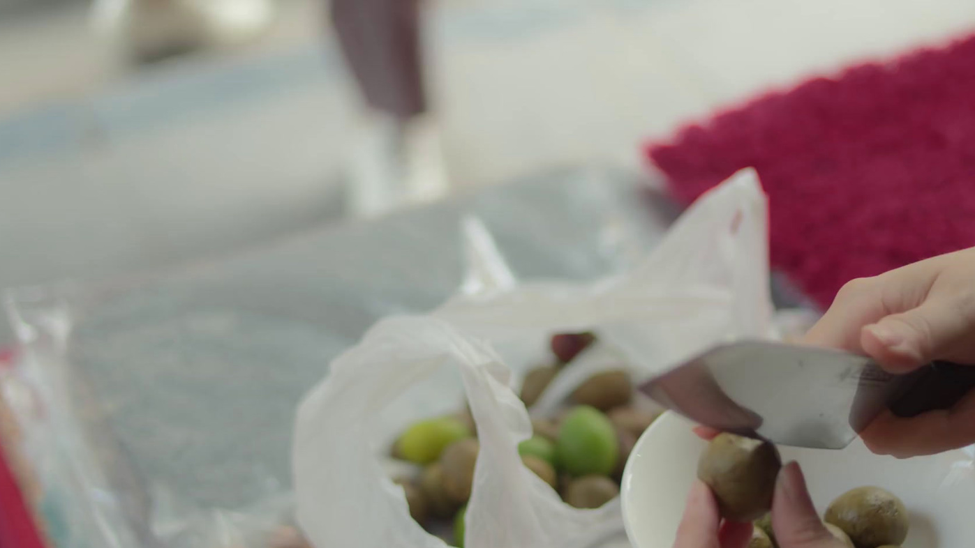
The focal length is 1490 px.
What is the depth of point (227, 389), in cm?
103.0
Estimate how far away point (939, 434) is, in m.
0.654
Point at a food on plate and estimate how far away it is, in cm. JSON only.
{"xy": [869, 518], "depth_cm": 72.7}
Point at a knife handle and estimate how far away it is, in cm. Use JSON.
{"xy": [962, 381], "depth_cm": 66.5}
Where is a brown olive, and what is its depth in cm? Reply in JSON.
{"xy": [740, 475], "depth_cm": 70.1}
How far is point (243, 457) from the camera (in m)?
0.969
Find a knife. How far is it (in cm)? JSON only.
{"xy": [819, 390], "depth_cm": 62.5}
